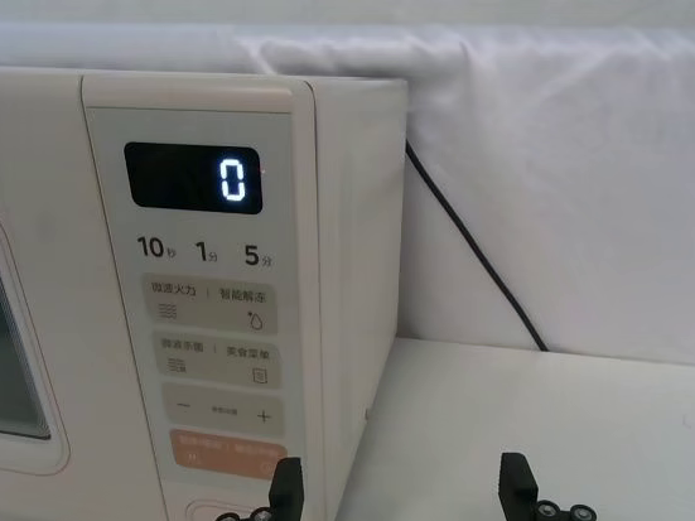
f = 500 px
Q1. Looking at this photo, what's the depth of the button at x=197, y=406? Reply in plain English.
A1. The range from the camera to the button at x=197, y=406 is 8.6 in.

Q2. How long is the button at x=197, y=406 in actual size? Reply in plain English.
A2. The true length of the button at x=197, y=406, not its pixel size, is 2.2 in.

